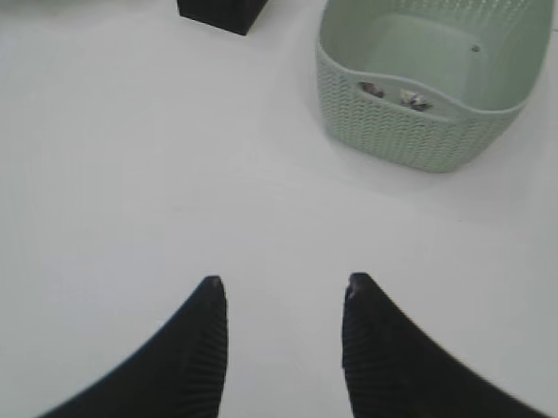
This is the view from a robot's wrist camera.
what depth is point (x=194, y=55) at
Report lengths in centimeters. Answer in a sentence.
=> From the lens, point (x=194, y=55) is about 43.4 cm away.
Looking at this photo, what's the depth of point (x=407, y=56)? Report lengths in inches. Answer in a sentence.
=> Seen from the camera, point (x=407, y=56) lies at a depth of 17.2 in.
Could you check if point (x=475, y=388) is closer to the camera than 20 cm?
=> yes
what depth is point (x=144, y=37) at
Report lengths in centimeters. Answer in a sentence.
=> Point (x=144, y=37) sits 44.5 cm from the camera.
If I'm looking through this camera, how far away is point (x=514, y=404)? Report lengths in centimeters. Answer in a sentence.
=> From the viewpoint of this photo, point (x=514, y=404) is 6.7 cm away.
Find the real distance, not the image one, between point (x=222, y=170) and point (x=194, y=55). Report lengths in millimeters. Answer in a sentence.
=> The distance of point (x=222, y=170) from point (x=194, y=55) is about 132 mm.
